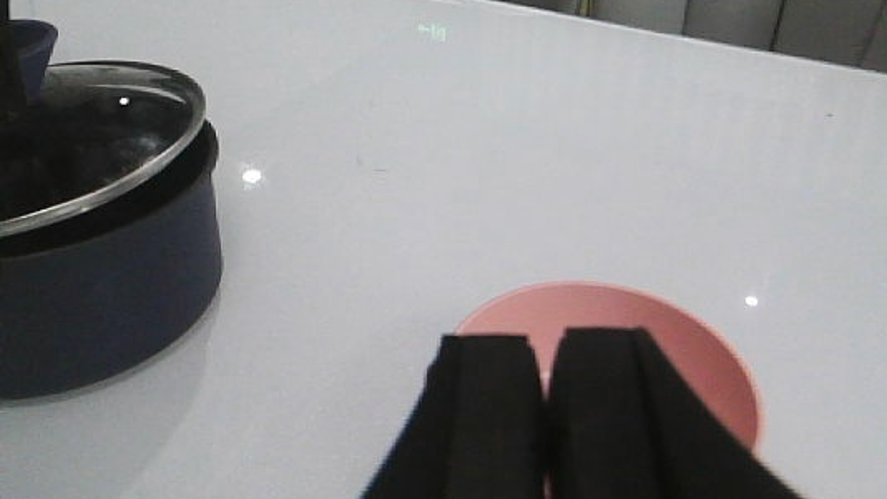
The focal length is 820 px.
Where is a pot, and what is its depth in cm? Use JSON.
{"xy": [108, 222], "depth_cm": 36.8}
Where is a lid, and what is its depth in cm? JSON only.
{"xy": [105, 123], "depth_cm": 40.4}
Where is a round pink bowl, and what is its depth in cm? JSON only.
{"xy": [540, 310], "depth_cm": 39.5}
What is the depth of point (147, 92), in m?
0.427
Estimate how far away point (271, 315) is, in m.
0.450
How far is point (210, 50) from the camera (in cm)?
75.6
